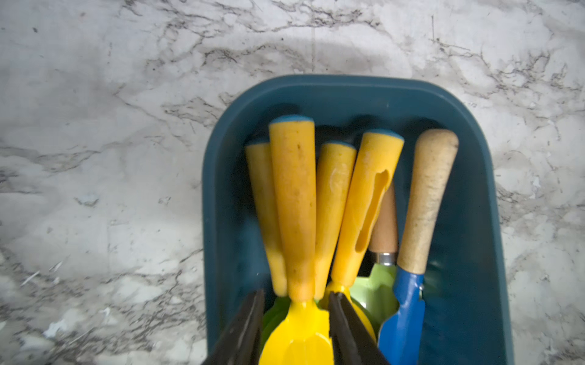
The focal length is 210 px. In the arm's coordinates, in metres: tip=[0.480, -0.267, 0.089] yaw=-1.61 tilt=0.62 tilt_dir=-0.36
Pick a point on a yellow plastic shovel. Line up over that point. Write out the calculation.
Yellow plastic shovel: at (294, 205)
Where the gripper would land: (284, 280)
Offset right in the picture ≈ 0.001 m
Offset up in the picture ≈ 0.042 m
Picture right, in the arm's axes = (cos(yaw), sin(yaw)) = (cos(-1.61), sin(-1.61)) = (-0.039, -0.999)
Picture up, in the arm's axes = (-sin(yaw), cos(yaw)) = (0.999, -0.039)
Move = offset right × picture right + offset up × picture up = 0.001 × (-0.039, -0.999) + 0.042 × (0.999, -0.039) = (0.042, -0.003) m
Goal = tip + move = (0.480, -0.267) + (0.042, -0.003) = (0.522, -0.270) m
Distance to move = √(0.042² + (-0.003)²) = 0.042 m
Lined up before moving (within 0.02 m)? 0.042 ≥ 0.02, so no
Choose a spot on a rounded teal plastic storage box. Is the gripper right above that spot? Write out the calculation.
Rounded teal plastic storage box: at (347, 84)
Where the gripper would land: (284, 280)
Offset right in the picture ≈ 0.028 m
Offset up in the picture ≈ 0.102 m
Picture right, in the arm's axes = (cos(yaw), sin(yaw)) = (cos(-1.61), sin(-1.61)) = (-0.039, -0.999)
Picture up, in the arm's axes = (-sin(yaw), cos(yaw)) = (0.999, -0.039)
Move = offset right × picture right + offset up × picture up = 0.028 × (-0.039, -0.999) + 0.102 × (0.999, -0.039) = (0.101, -0.032) m
Goal = tip + move = (0.480, -0.267) + (0.101, -0.032) = (0.581, -0.299) m
Distance to move = √(0.101² + (-0.032)²) = 0.106 m
Lined up (within 0.02 m)? 0.106 ≥ 0.02, so no
